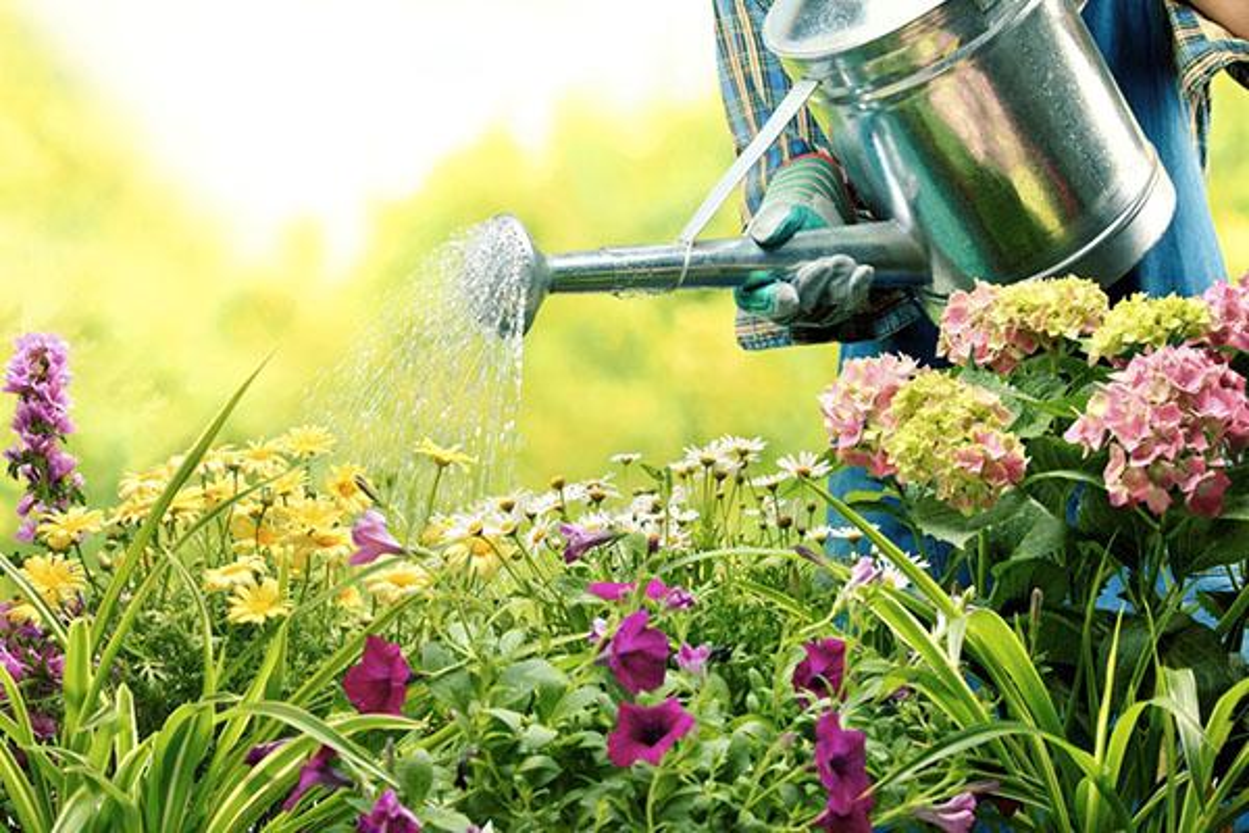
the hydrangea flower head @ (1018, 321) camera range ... 197.3 centimeters
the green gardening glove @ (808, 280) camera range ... 222.5 centimeters
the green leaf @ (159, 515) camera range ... 175.7 centimeters
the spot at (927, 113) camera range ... 223.0 centimeters
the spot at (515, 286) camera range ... 212.8 centimeters
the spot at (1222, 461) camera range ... 181.5 centimeters
